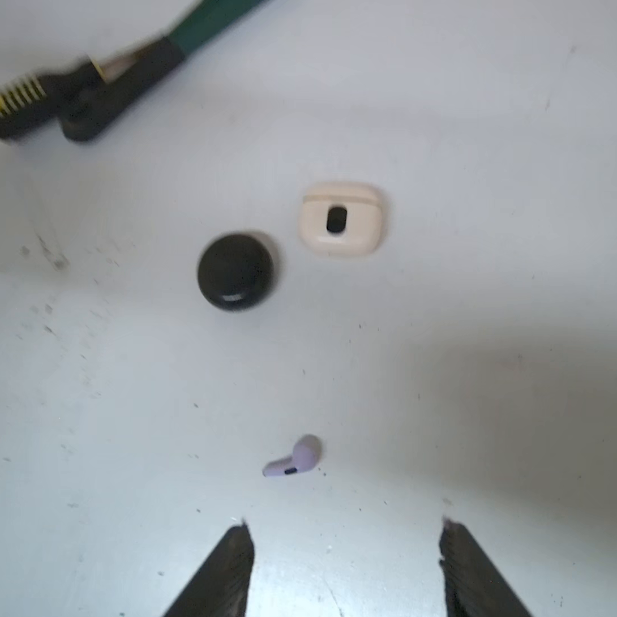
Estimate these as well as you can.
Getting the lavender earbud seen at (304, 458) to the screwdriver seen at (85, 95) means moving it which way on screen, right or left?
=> left
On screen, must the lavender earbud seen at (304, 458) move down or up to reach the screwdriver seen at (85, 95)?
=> up
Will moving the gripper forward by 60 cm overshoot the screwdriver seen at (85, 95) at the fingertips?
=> yes
